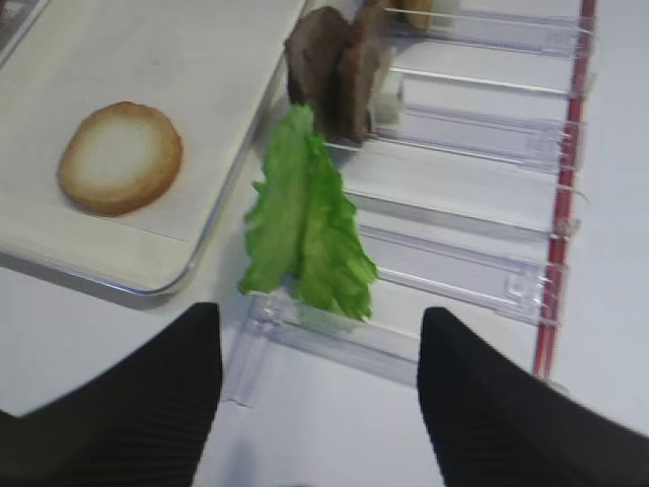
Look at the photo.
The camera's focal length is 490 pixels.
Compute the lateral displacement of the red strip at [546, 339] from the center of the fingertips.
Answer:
right by 13.0 centimetres
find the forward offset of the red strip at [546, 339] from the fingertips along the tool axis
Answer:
14.3 centimetres
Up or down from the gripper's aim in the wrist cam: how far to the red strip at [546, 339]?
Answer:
down by 10.1 centimetres
